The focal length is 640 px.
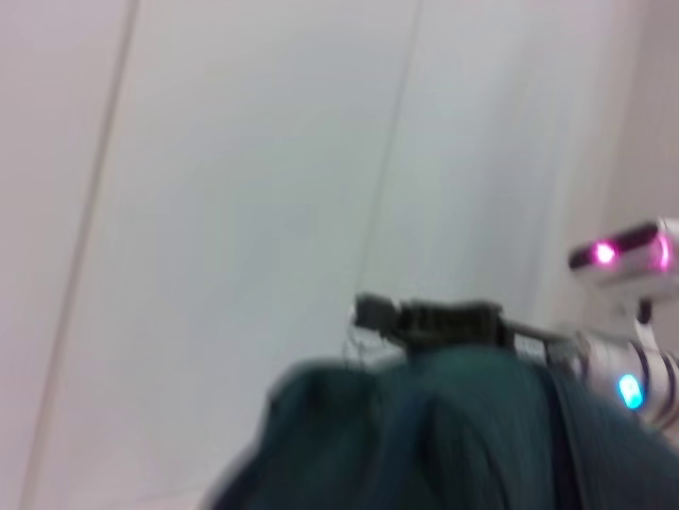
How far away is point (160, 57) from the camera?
47.6cm

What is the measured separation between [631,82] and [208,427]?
129.5 cm

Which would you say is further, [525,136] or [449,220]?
[525,136]

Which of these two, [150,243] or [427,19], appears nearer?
[150,243]

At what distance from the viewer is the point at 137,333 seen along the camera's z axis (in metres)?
0.507

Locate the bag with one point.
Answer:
(446, 446)

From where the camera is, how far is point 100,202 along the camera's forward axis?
460mm

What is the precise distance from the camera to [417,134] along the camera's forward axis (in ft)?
2.547

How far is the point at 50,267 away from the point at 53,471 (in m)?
0.151

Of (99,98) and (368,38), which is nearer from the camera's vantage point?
(99,98)

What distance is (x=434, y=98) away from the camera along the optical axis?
791 millimetres

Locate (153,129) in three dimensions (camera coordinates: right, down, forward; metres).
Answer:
(-0.134, -0.096, 0.483)

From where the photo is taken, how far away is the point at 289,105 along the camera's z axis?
59.0cm

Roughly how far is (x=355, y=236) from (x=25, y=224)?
369mm

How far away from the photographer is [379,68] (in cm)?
68.9

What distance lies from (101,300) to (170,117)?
0.146 m

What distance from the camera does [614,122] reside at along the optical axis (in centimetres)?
140.8

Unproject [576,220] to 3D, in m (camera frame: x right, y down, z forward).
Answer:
(0.495, -0.076, 1.326)
